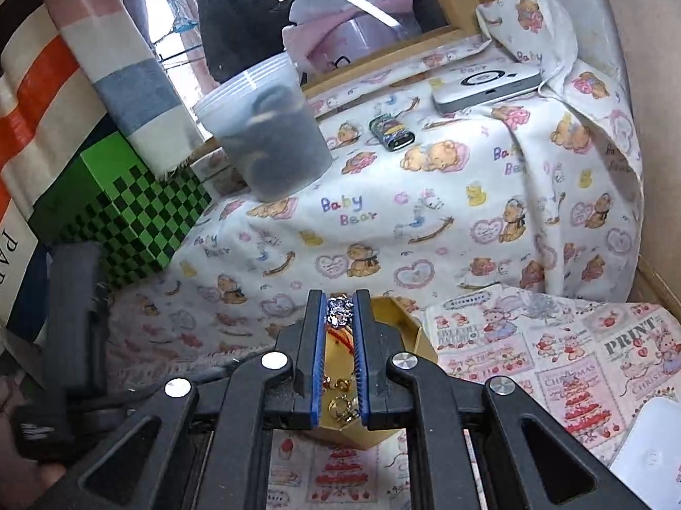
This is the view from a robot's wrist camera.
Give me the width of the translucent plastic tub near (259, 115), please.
7.6 cm
